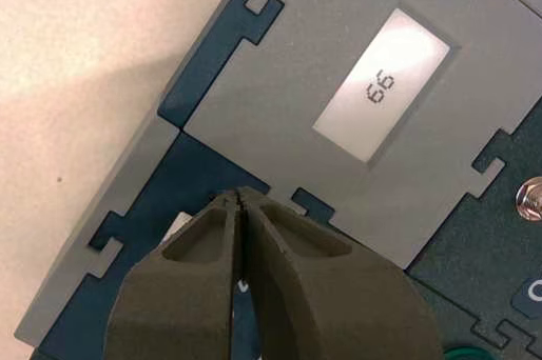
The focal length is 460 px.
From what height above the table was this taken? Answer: The camera is at 24.0 centimeters.
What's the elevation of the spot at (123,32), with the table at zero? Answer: Its height is 0.0 centimeters.
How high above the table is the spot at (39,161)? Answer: It's 0.0 centimeters up.
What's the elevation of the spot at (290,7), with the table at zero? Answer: It's 8.7 centimeters up.
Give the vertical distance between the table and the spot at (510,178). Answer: It's 8.8 centimeters up.
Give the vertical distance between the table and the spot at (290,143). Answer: Its height is 8.7 centimeters.
